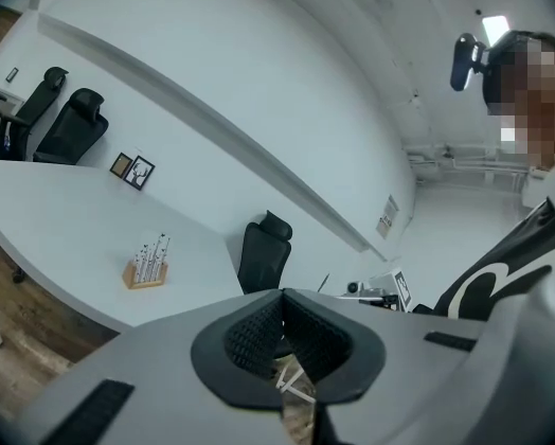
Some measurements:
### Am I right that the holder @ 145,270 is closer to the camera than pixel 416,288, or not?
yep

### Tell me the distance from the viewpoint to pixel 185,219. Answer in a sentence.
Looking through the camera, pixel 185,219 is about 3.2 ft away.

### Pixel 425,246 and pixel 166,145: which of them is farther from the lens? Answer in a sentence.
Of pixel 425,246 and pixel 166,145, the more remote from the camera is pixel 425,246.

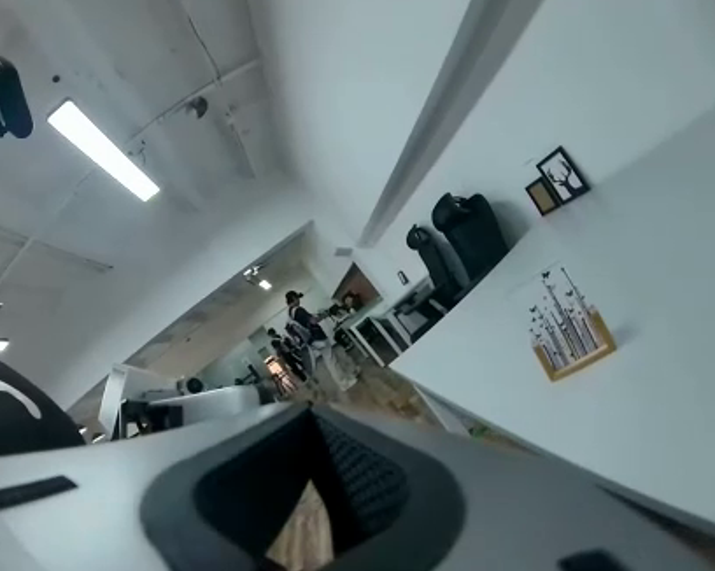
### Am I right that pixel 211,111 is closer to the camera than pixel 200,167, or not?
yep

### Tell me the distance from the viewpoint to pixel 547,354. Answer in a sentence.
Looking through the camera, pixel 547,354 is about 1.1 ft away.

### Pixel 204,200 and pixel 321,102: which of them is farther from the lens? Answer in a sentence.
Of pixel 204,200 and pixel 321,102, the more remote from the camera is pixel 204,200.

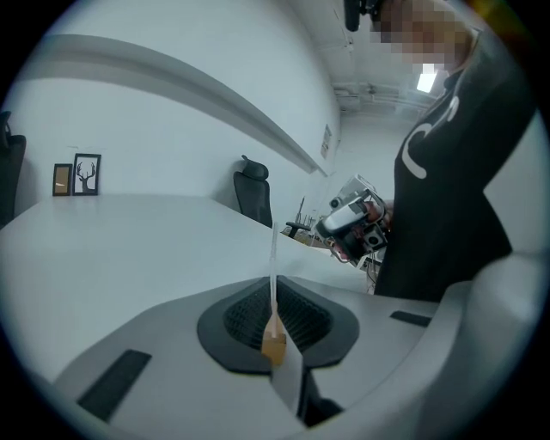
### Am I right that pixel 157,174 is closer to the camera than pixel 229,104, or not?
yep

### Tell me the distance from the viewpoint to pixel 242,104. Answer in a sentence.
Looking through the camera, pixel 242,104 is about 2.3 ft away.

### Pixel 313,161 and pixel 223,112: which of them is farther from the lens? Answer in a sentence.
Of pixel 313,161 and pixel 223,112, the more remote from the camera is pixel 313,161.

